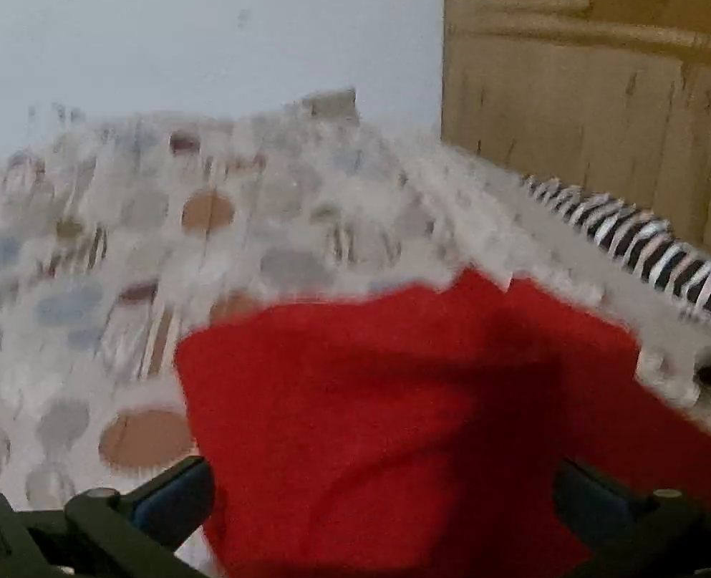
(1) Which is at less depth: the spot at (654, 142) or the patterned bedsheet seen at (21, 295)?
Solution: The patterned bedsheet seen at (21, 295).
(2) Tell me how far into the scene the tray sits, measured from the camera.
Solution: I'd need a view that shows the tray, and this one doesn't.
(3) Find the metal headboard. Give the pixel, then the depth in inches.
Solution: I don't see the metal headboard anywhere in the frame.
